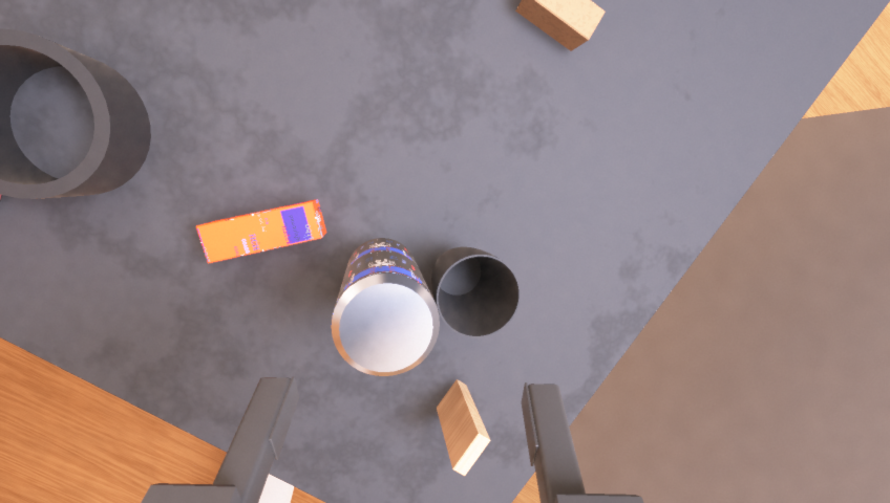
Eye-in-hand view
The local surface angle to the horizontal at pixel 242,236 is 0 deg.
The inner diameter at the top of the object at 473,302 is 0.05 m.
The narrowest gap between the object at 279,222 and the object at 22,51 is 0.06 m.
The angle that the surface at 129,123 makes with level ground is 90 deg.
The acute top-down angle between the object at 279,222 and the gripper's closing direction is 13 deg.
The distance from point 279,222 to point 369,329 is 0.12 m.
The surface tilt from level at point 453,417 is 90 deg.
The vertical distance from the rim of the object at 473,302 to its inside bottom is 0.07 m.
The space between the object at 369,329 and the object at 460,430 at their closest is 0.08 m.
